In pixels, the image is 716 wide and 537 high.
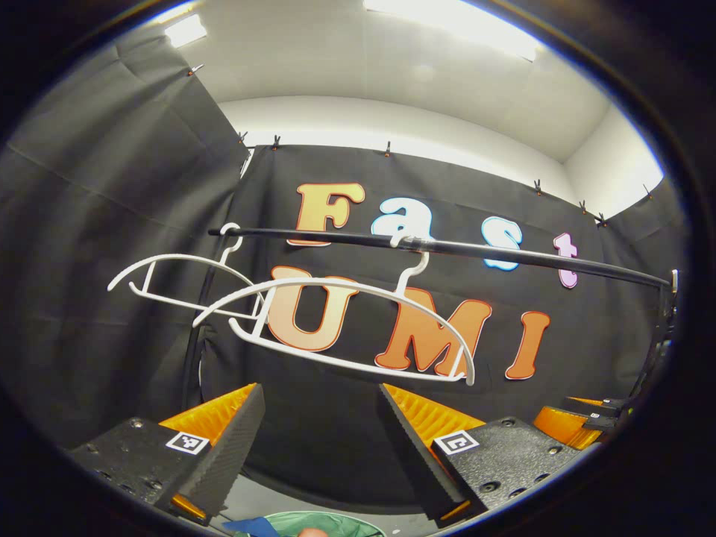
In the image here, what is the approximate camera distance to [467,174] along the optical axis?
36.90 inches

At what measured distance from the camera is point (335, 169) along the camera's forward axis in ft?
3.259

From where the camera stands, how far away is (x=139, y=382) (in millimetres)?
444

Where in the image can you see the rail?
(444,245)

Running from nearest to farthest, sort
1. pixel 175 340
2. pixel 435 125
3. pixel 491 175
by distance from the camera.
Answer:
pixel 175 340, pixel 491 175, pixel 435 125

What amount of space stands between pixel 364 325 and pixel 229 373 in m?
0.586

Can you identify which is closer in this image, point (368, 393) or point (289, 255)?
point (368, 393)

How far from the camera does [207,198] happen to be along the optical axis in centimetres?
83.0

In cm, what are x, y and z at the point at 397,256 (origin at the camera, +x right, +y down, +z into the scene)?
(14.0, -4.8, 82.0)

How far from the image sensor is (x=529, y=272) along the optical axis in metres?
0.740

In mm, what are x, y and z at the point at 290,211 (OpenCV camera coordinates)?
(-277, -274, 943)

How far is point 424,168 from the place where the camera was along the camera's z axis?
0.963 meters

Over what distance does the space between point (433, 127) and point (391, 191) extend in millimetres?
1895

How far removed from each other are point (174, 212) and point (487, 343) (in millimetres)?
1218

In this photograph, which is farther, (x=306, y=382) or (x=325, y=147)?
(x=325, y=147)

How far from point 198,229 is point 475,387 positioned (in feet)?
4.095

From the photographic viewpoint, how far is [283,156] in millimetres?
1066

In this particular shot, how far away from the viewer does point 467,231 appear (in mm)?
843
